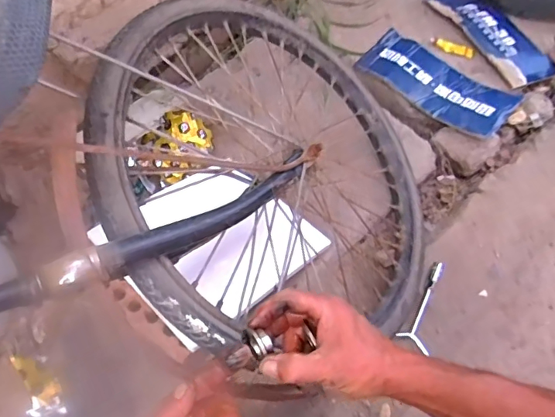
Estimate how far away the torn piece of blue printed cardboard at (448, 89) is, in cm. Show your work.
Edge pixels: (368, 50), (506, 121)
Physical size: about 31.6 cm
Apparent size = sqrt((506 - 368)^2 + (121 - 50)^2) = 155 px
Focal length: about 480 px
Distance from the camera = focal length * physical size / apparent size = 480 * 31.6 / 155 = 97.9 cm
